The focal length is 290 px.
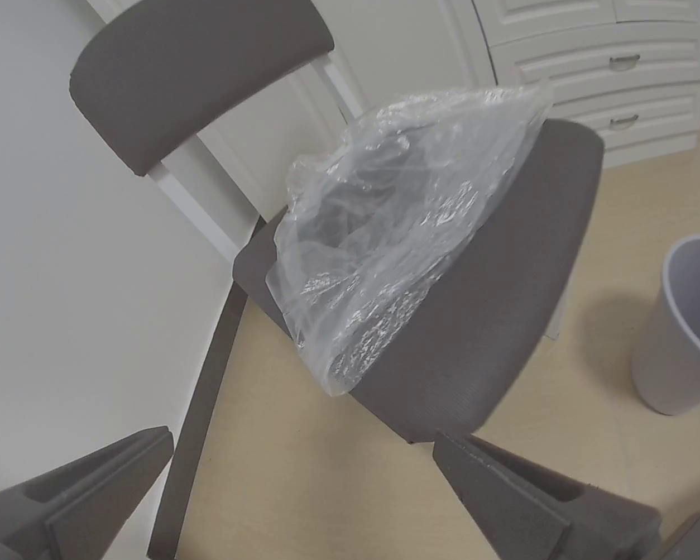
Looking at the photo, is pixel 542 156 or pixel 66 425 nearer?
pixel 542 156

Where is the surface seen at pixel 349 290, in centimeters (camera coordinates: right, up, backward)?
(0.0, -0.7, -20.2)

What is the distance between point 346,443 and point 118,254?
754mm

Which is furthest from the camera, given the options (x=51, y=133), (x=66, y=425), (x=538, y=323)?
(x=51, y=133)

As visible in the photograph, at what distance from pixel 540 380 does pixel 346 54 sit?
0.816m

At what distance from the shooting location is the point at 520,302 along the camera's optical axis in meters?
0.178

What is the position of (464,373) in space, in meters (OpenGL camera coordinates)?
(0.068, -0.054, -0.163)

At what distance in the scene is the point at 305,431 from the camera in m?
0.634

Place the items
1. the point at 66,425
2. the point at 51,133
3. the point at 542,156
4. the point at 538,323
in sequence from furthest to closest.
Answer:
1. the point at 51,133
2. the point at 66,425
3. the point at 542,156
4. the point at 538,323

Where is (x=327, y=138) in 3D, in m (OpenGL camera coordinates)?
(-0.053, 0.389, -0.753)

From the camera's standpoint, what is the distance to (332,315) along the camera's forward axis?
19.6cm

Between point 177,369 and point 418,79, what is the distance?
100.7 cm

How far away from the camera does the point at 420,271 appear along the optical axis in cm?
19.8

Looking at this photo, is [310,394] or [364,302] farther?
[310,394]

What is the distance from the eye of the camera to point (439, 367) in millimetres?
171

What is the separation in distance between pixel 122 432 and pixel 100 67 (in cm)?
73.9

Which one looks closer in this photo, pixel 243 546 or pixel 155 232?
pixel 243 546

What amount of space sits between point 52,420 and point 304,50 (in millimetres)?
862

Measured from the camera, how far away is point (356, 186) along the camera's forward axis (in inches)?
11.94

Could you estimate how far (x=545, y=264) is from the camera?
19.1 cm

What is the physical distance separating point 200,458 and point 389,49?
46.59 inches

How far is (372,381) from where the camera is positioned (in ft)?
0.603

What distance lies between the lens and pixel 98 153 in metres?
0.602
